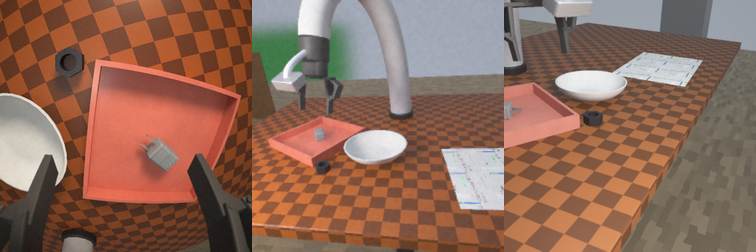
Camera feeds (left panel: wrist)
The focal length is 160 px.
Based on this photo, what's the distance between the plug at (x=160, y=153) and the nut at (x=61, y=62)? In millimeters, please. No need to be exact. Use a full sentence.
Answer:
The distance separating the plug at (x=160, y=153) and the nut at (x=61, y=62) is roughly 169 mm.
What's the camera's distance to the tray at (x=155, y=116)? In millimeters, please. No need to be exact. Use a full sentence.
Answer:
Seen from the camera, the tray at (x=155, y=116) lies at a depth of 211 mm.
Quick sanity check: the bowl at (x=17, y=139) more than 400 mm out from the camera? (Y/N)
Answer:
N.
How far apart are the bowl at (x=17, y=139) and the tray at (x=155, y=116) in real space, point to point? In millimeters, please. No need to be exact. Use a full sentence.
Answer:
In the real scene, the bowl at (x=17, y=139) and the tray at (x=155, y=116) are separated by 209 mm, point to point.
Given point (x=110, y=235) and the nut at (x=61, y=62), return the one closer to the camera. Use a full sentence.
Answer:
When point (x=110, y=235) and the nut at (x=61, y=62) are compared by distance to the camera, the closer is the nut at (x=61, y=62).
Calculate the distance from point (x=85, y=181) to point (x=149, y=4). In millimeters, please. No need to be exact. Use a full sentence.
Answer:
The estimated distance from point (x=149, y=4) to point (x=85, y=181) is 255 mm.
